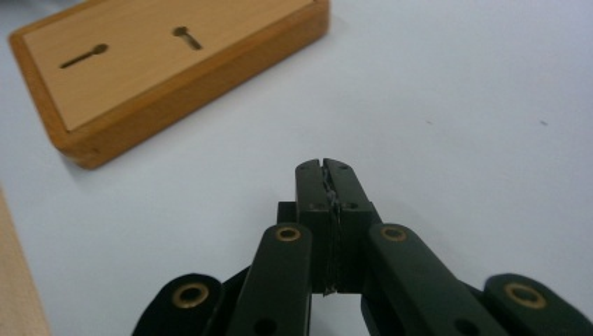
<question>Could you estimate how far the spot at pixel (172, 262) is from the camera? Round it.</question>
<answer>5 inches</answer>
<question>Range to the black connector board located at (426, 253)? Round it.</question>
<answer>No black connector board in view, so I can't say.</answer>
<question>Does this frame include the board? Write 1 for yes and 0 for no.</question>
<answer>1</answer>
